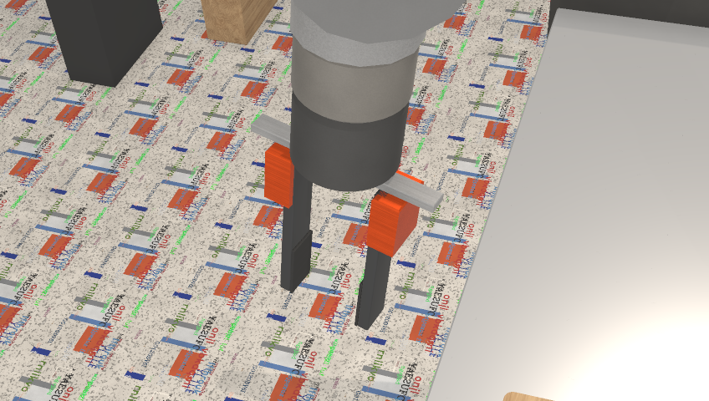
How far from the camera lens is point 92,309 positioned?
7.235 feet

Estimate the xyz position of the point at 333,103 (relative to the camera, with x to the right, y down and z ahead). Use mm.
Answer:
(-11, -50, 513)

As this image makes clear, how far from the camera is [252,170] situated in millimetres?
2508

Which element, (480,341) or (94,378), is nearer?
(480,341)

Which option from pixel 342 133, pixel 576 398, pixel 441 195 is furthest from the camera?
pixel 576 398

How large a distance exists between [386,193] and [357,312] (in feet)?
0.357

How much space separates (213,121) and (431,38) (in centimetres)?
68.9

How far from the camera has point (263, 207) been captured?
94.87 inches

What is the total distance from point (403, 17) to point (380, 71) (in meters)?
0.049

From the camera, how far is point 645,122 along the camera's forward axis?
1162 millimetres

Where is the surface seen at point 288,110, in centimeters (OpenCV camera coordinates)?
(-17.8, -24.1, 267.4)

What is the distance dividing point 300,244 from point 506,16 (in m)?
2.410

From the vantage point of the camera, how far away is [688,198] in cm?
106.8

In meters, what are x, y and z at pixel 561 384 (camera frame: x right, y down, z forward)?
(0.188, 0.167, 0.905)

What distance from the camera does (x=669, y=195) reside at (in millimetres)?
1072

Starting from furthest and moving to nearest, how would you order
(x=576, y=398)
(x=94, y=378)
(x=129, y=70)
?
(x=129, y=70)
(x=94, y=378)
(x=576, y=398)

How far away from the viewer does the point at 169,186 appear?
2.482 metres

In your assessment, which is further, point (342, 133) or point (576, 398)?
point (576, 398)

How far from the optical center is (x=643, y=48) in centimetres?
126.5

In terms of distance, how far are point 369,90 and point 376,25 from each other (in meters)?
0.056

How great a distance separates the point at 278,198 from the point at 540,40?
7.708ft

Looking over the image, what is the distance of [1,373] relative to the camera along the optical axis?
2.091 meters

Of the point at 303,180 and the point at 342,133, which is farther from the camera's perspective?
the point at 303,180
